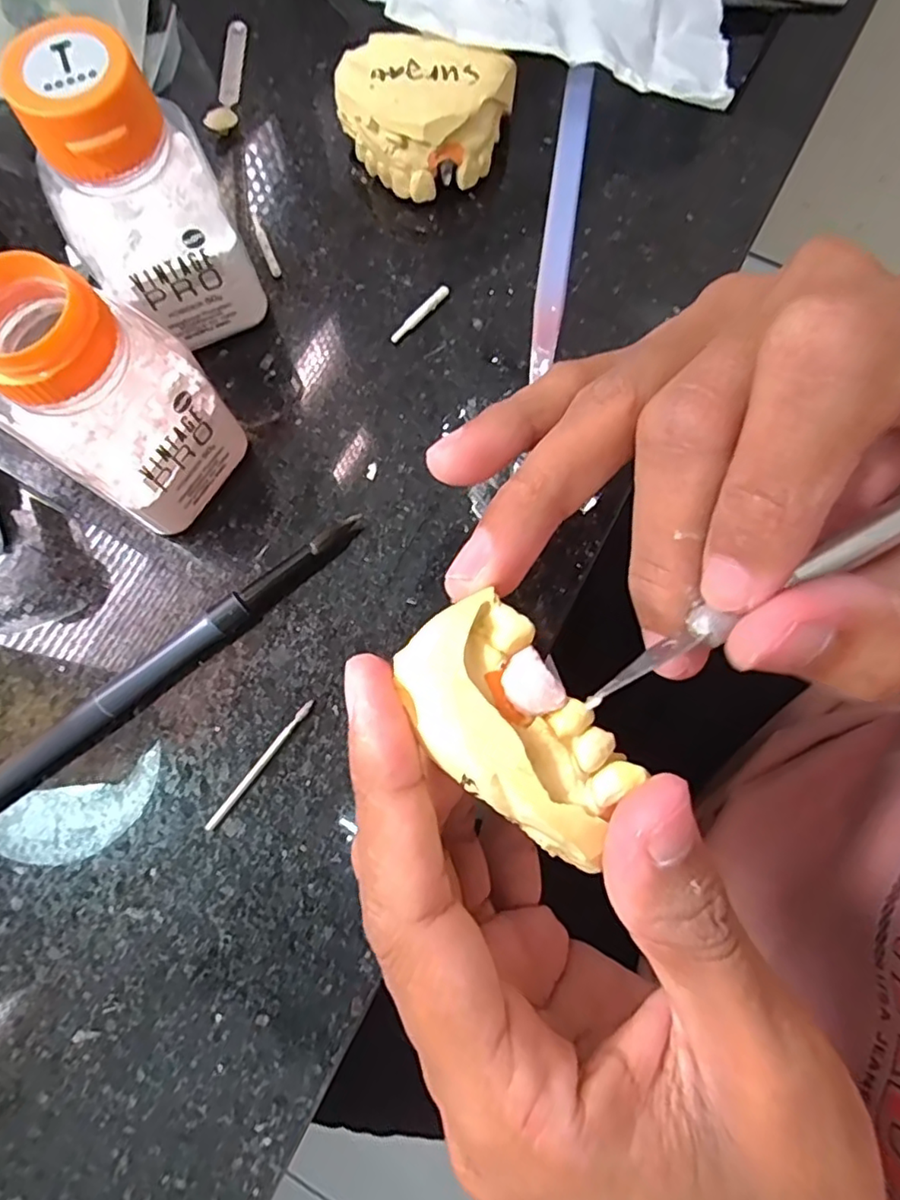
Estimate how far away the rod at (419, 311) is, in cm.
19.7
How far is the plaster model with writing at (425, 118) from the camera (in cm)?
20.2
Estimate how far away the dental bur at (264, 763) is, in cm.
16.5
